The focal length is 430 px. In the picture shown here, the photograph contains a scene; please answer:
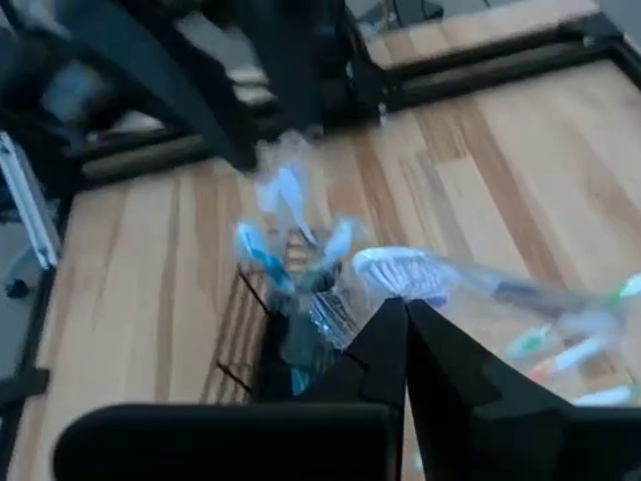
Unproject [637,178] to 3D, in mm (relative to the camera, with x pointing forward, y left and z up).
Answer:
(423, -333, 65)

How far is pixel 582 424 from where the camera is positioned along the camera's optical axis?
0.109ft

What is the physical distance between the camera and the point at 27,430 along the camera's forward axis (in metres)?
0.42

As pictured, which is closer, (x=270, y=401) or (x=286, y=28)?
(x=286, y=28)

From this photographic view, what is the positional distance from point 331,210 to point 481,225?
0.16 meters

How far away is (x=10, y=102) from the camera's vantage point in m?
0.18

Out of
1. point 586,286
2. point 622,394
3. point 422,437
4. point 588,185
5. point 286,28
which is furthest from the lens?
point 588,185

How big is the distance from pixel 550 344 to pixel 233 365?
0.930 feet

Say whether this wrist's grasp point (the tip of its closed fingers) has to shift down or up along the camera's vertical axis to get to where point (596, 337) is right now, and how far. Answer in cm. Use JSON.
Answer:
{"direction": "down", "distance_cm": 6.4}

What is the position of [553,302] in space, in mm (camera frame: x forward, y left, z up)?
(373, -211, -56)

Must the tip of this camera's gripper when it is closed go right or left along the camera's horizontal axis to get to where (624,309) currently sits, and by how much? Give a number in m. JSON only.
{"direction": "right", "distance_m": 0.245}

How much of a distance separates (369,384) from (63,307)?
20.37 inches

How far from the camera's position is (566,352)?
0.34 meters

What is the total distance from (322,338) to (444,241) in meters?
0.19

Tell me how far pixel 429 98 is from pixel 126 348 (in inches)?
17.79

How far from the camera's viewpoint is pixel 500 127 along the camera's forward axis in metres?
0.51

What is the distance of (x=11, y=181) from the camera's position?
0.52m

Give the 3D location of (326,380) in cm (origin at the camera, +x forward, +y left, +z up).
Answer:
(6.5, -0.1, -2.1)

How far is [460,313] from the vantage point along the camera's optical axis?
1.275ft

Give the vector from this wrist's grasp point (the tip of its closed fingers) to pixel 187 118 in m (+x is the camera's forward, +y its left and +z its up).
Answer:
(0.043, 0.066, 0.060)

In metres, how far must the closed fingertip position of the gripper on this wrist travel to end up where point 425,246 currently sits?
0.34

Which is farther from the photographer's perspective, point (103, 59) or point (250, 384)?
point (250, 384)

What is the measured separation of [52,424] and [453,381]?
18.35 inches

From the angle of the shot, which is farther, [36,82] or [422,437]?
[36,82]

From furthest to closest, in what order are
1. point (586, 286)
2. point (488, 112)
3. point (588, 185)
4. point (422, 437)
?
point (488, 112), point (588, 185), point (586, 286), point (422, 437)

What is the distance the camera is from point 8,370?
0.46 metres

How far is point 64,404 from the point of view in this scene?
16.85 inches
